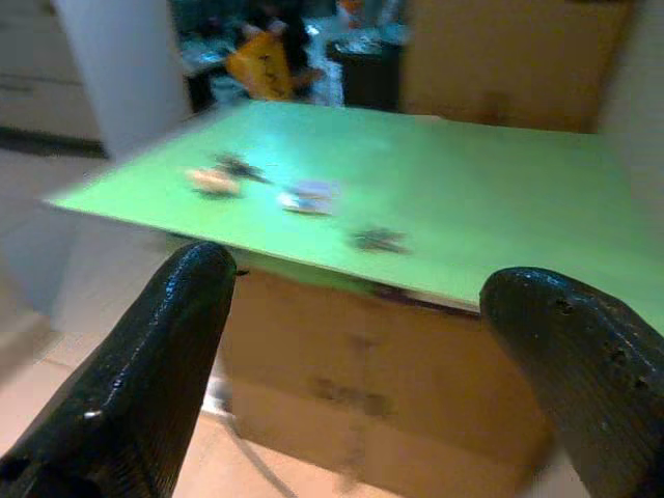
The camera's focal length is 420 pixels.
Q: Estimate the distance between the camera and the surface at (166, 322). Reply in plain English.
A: Depth: 7.0 cm.
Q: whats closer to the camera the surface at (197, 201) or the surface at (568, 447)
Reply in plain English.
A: That would be the surface at (568, 447).
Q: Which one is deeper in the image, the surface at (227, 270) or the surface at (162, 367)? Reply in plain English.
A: The surface at (227, 270) sits farther back.
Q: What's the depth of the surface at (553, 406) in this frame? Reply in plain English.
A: Roughly 8.1 cm from the viewpoint.
